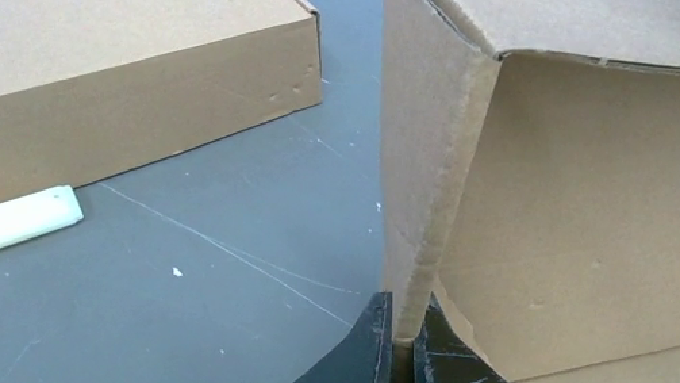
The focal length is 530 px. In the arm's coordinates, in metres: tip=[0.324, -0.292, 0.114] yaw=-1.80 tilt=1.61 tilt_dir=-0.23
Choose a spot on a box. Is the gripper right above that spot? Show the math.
Box: pixel (131, 38)
Going straight down, the gripper lands at: (405, 304)
Error right in the picture ≈ -0.145 m
Error up in the picture ≈ 0.178 m
Picture right, in the arm's axes = (cos(yaw), sin(yaw)) = (cos(-1.80), sin(-1.80)) = (-0.227, -0.974)
Picture up, in the arm's axes = (-sin(yaw), cos(yaw)) = (0.974, -0.227)
Move = error right × picture right + error up × picture up = -0.145 × (-0.227, -0.974) + 0.178 × (0.974, -0.227) = (0.206, 0.101) m
Target = tip + move = (0.324, -0.292) + (0.206, 0.101) = (0.530, -0.191) m
Length of the move = √(0.206² + 0.101²) = 0.229 m
Lined up (within 0.02 m)? 0.229 ≥ 0.02, so no
